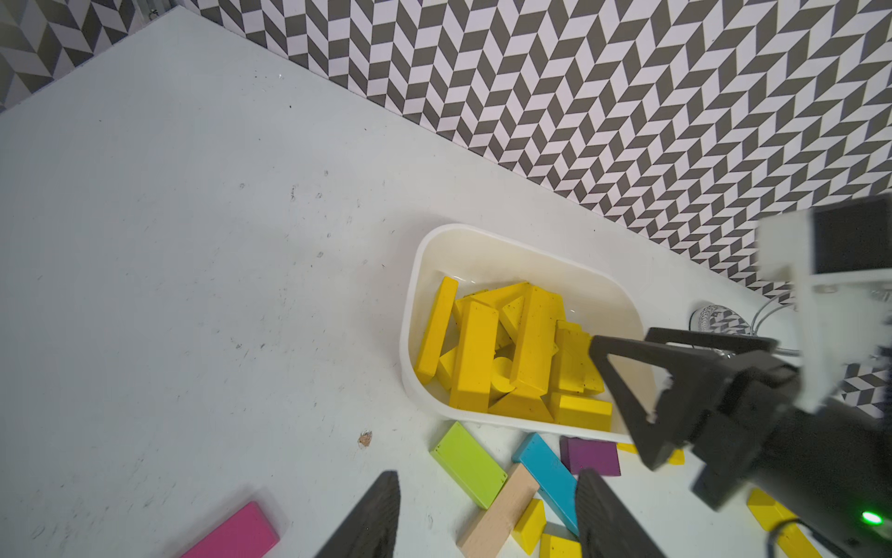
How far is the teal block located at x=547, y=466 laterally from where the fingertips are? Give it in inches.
2.7 in right
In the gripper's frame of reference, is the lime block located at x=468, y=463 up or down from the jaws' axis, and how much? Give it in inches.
5.5 in down
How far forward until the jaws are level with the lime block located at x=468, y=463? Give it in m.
around 0.108 m
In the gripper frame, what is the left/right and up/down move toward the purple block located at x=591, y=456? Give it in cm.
11.5 cm right, 17.6 cm down
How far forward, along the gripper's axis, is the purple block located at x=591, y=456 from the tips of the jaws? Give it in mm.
around 142 mm
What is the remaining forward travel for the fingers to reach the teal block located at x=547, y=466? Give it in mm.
around 124 mm
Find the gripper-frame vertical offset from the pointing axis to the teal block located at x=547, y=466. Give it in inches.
6.5 in down
